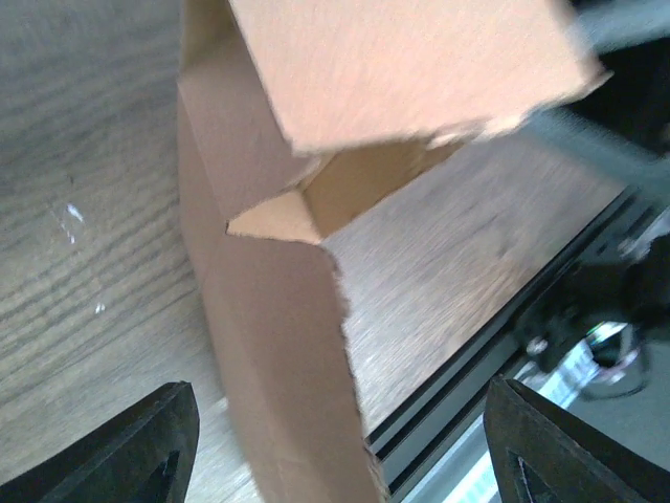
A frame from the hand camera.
1. I need to know which of pixel <405, 225> and pixel <628, 246> is farther from the camera.
Pixel <628, 246>.
2. How far does pixel <404, 308> lie from the point of view of this shot? No need to be exact.
36 centimeters.
3. I'd like the distance from the camera to pixel <459, 104>. No need to be exact.
9 centimeters.
4. Pixel <103, 303> vs pixel <562, 334>: is the first one farther from the camera? (yes/no)
No.
5. How far does pixel <219, 172> lie from the point of view of this shot? No need to be exact.
12 centimeters.
6. Estimate the distance that separates pixel <459, 104> and pixel <562, 334>. No need to be exact.
40 centimeters.
